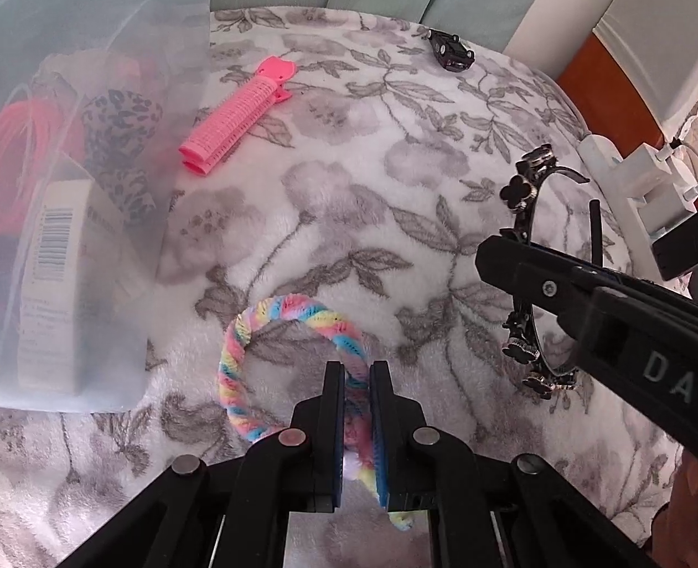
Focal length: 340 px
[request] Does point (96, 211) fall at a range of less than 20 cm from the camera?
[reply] Yes
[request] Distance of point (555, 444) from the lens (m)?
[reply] 0.15 m
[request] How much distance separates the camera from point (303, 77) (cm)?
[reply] 24 cm
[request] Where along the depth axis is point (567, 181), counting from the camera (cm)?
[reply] 25 cm
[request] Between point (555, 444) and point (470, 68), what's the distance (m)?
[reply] 0.36 m
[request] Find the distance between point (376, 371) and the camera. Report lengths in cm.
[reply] 11 cm
